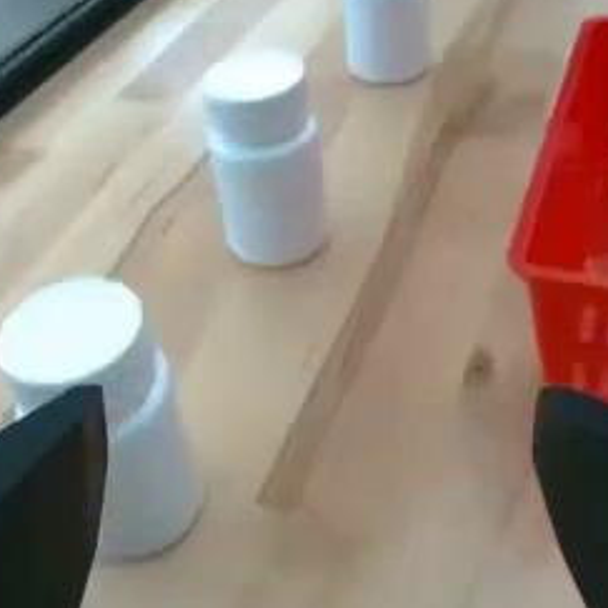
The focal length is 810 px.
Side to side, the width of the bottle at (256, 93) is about 3.7 centimetres.
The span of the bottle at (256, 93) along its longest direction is 7.5 centimetres.
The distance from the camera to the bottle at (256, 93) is 26.3 centimetres.
